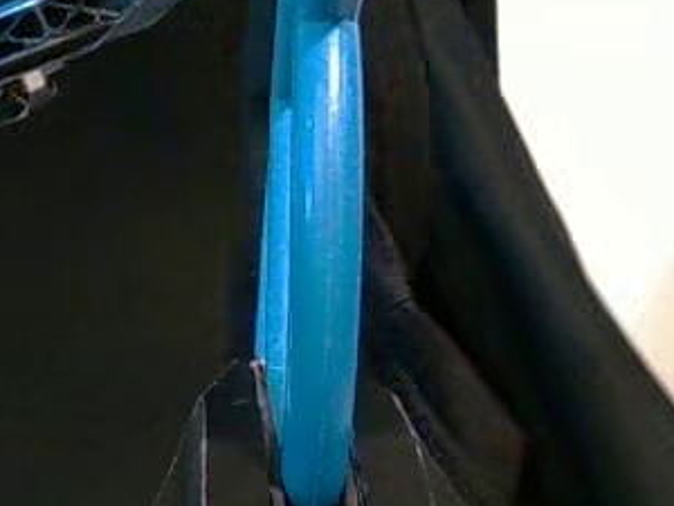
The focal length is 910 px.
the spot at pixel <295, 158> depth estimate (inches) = 3.2
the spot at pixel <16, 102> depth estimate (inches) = 14.6
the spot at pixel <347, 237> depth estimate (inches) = 3.2
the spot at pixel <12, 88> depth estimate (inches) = 14.2
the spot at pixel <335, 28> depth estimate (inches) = 3.3
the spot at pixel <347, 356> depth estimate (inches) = 3.2
